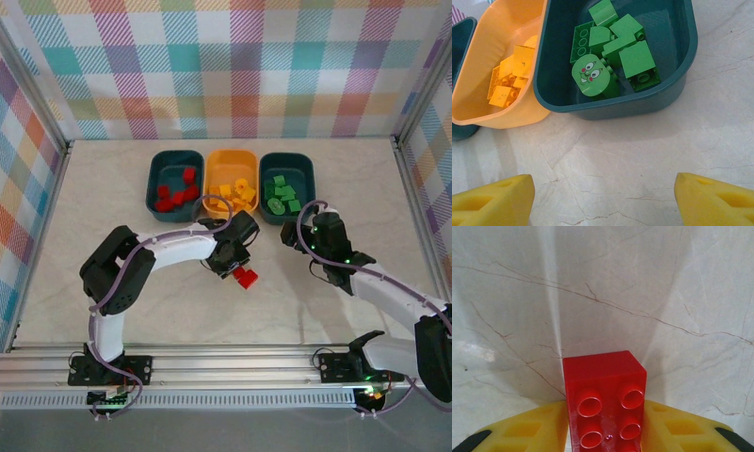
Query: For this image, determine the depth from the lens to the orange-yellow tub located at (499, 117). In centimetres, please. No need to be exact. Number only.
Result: 22
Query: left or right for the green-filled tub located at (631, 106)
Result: right
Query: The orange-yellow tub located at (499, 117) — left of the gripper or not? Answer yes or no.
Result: yes
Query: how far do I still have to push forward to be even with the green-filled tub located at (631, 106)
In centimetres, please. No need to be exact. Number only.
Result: 8
